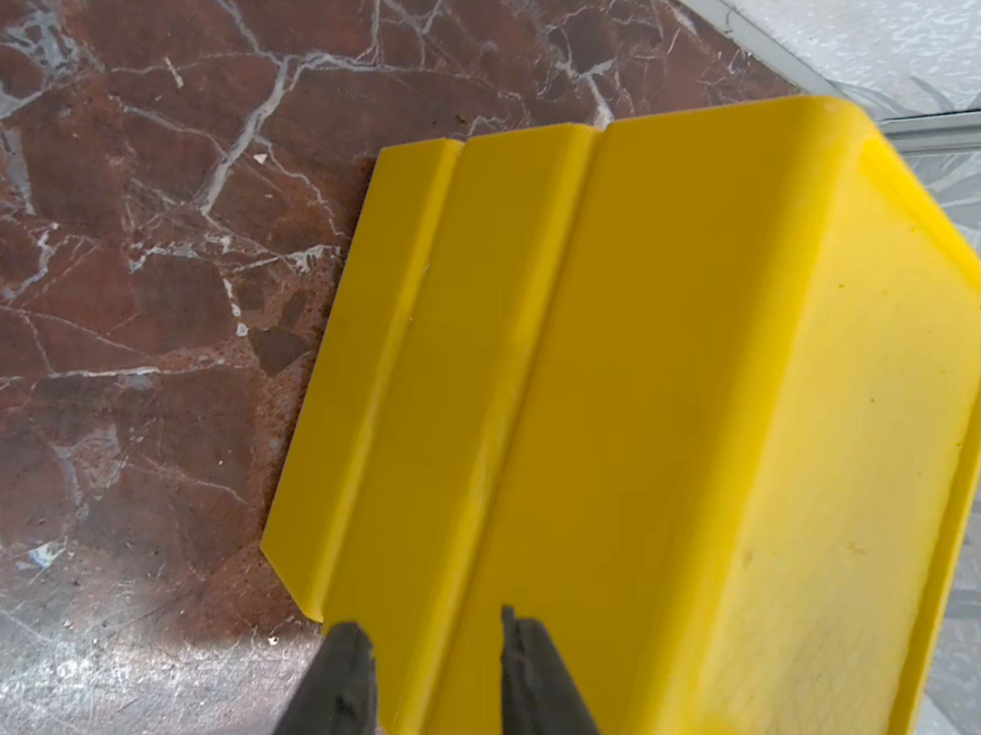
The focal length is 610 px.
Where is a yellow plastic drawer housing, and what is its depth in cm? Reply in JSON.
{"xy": [696, 478], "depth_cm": 13.8}
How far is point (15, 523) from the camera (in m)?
0.254
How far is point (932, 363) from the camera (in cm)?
20.5
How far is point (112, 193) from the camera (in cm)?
26.0
